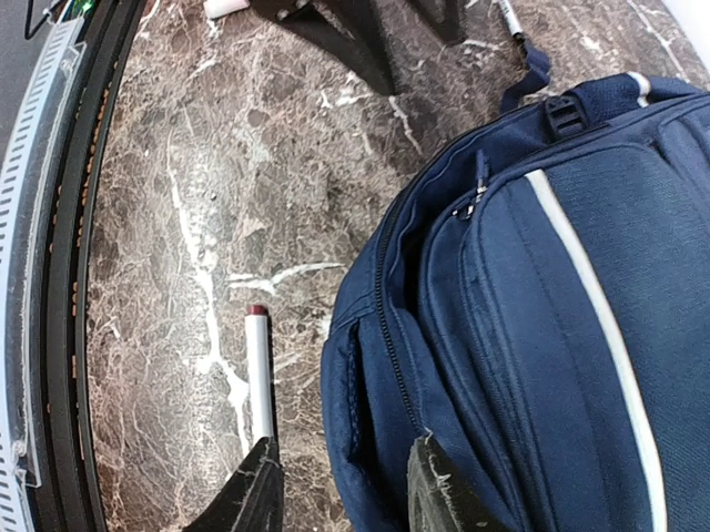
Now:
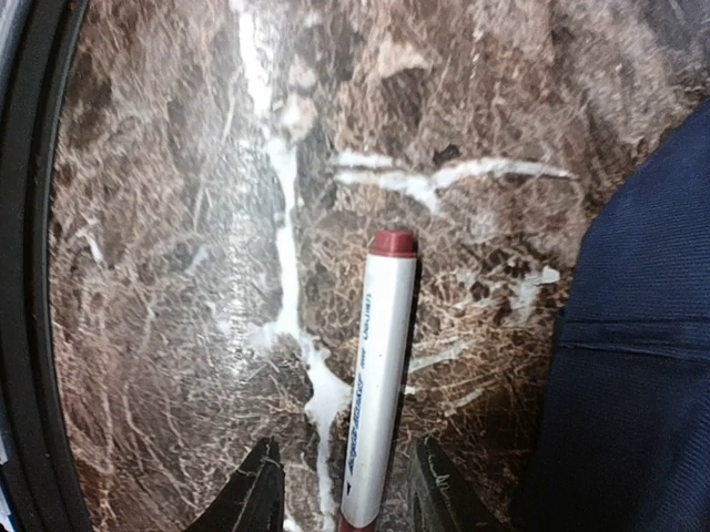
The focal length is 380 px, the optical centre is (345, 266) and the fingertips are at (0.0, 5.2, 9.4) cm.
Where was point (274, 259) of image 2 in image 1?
[205, 326]
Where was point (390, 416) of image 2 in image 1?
[268, 396]
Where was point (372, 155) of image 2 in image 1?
[243, 274]
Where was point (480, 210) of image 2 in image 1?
[295, 290]
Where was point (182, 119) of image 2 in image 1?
[157, 264]
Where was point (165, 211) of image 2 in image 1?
[153, 309]
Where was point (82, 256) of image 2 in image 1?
[108, 336]
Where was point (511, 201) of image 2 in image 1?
[310, 283]
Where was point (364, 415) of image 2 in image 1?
[254, 397]
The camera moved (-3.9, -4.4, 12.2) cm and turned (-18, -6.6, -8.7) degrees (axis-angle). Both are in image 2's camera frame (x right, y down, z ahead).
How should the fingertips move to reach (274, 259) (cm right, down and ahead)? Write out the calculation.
Match in image 1: (205, 326)
Lens distortion: small
With the camera's turn undone = (205, 326) rotated by (18, 6.6, 8.7) degrees = (254, 188)
Disparity in y = 188 − 259 = -71 px
Pixels from centre = 188 − 266 = -78 px
Depth = (focal length × move down − pixels from centre × move ahead) ÷ disparity = (380 × (-4.4) − (-78) × 12.2) ÷ (-71) = (-1672 − (-951.6)) ÷ (-71) = -720.4 ÷ (-71) = 10.1 cm
Right of the camera = (x − centre x) × depth ÷ focal length = (274 − 345) × 10.1 ÷ 380 = -1.9 cm
Down from the camera = (y − centre y) × depth ÷ focal length = (259 − 266) × 10.1 ÷ 380 = -0.2 cm
From the fingertips = (right, down, depth) − fingertips = (-1.9, -0.2, 10.1) − (0.0, 5.2, 9.4) = (-1.9, -5.4, 0.7) cm
Would the fingertips close on that exact spot? no
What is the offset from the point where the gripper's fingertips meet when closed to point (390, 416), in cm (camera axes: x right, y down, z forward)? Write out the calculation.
Match in image 1: (268, 396)
Lens distortion: small
With the camera's turn undone = (268, 396) rotated by (18, 6.6, 8.7) degrees = (307, 262)
Disparity in y = 262 − 416 = -154 px
Pixels from centre = 262 − 266 = -4 px
Depth = (focal length × move down − pixels from centre × move ahead) ÷ disparity = (380 × (-4.4) − (-4) × 12.2) ÷ (-154) = (-1672 − (-48.8)) ÷ (-154) = -1623.2 ÷ (-154) = 10.5 cm
Right of the camera ≈ 1.3 cm
Down from the camera ≈ 4.4 cm
From the fingertips = (right, down, depth) − fingertips = (1.3, 4.4, 10.5) − (0.0, 5.2, 9.4) = (1.3, -0.8, 1.1) cm
Would the fingertips close on that exact spot? maybe
